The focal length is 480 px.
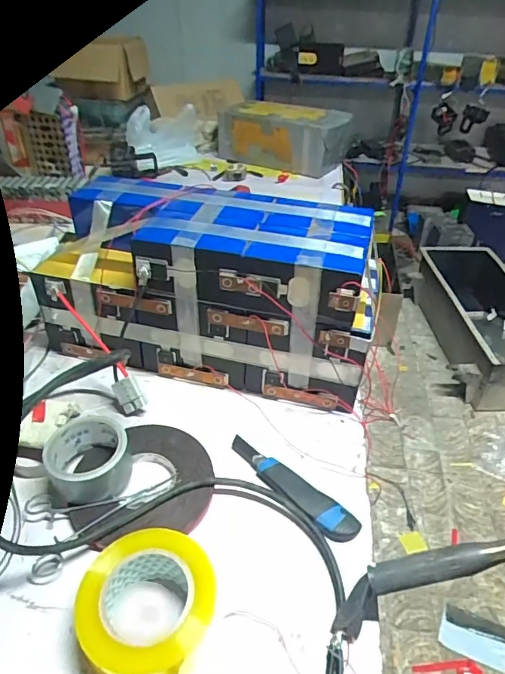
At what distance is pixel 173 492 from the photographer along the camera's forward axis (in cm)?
56.1

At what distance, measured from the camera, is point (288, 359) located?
66.4 cm

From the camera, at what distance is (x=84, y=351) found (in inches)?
29.88

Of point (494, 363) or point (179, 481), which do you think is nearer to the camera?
point (179, 481)

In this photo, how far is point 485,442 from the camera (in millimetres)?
1558

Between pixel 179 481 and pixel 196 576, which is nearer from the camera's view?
pixel 196 576

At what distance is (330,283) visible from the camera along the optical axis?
577 mm

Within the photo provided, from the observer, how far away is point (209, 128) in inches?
68.54

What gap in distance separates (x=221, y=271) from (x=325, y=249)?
134 mm

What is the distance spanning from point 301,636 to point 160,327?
423mm

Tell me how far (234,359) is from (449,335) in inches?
59.87

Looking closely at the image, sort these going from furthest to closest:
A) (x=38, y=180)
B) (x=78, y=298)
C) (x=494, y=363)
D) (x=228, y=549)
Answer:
(x=494, y=363), (x=38, y=180), (x=78, y=298), (x=228, y=549)

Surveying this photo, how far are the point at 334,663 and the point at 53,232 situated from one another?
3.284 ft

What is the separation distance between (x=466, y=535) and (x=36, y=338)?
1229mm

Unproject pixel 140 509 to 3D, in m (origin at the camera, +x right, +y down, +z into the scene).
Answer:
(-0.128, 0.196, 0.545)

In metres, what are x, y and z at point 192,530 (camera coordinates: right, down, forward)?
(-0.069, 0.222, 0.550)

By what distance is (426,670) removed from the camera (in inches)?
41.94

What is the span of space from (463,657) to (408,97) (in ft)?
8.166

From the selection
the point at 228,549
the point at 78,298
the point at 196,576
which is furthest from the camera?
the point at 78,298

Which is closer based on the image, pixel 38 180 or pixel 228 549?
pixel 228 549

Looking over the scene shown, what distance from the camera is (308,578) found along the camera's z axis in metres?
0.507

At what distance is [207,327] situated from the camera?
2.183 feet

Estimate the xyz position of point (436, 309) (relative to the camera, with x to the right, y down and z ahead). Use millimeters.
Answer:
(805, -120, 2088)
